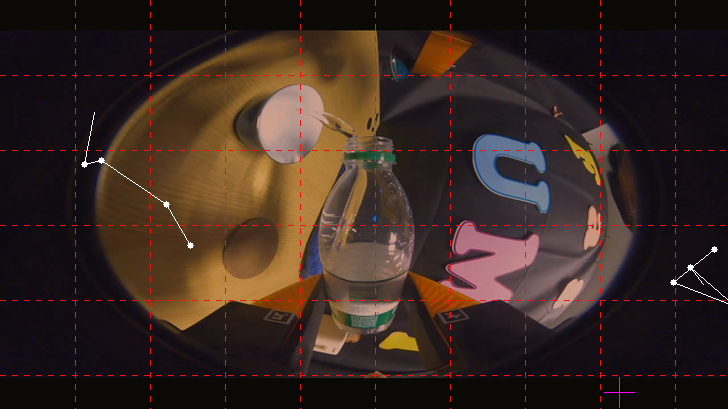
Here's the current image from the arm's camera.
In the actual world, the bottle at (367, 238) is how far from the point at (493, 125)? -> 20.6 inches
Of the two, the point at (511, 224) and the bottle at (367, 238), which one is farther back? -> the point at (511, 224)
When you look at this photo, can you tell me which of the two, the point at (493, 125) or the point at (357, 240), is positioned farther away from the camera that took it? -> the point at (493, 125)
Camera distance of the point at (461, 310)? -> 2.8 inches
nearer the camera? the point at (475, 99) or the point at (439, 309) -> the point at (439, 309)
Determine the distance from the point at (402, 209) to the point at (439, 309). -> 2.8 inches
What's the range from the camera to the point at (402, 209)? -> 4.1 inches
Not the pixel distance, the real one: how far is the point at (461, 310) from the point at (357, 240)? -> 2.9 inches
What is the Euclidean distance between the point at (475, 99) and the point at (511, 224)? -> 17.4 inches
